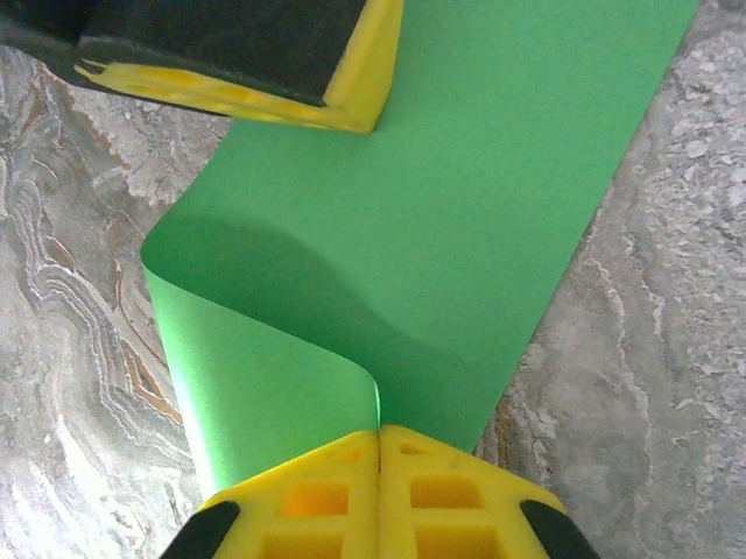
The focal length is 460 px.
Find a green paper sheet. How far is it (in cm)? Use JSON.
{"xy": [332, 270], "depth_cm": 11.6}
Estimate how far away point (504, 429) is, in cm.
10.3
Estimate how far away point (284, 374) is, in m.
0.108
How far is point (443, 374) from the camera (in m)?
0.106
